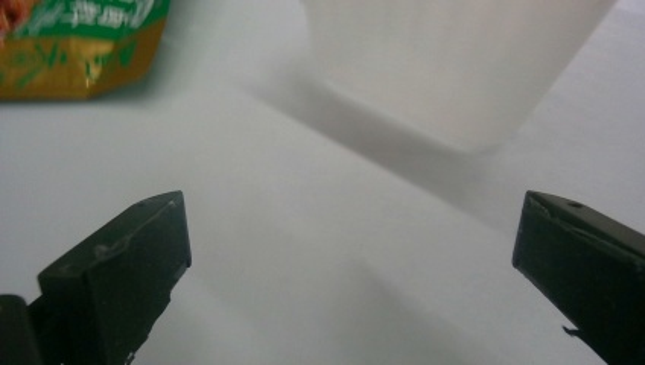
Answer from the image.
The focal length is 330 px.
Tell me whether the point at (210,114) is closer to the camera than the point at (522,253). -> No.
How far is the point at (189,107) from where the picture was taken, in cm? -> 21.5 cm from the camera.
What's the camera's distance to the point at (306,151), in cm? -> Roughly 19.0 cm from the viewpoint.
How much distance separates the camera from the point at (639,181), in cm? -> 17.0 cm or so.
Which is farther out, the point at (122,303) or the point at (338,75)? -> The point at (338,75) sits farther back.
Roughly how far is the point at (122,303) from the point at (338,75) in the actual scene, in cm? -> Roughly 17.7 cm.
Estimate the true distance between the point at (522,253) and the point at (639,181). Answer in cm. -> About 14.3 cm, straight-line.
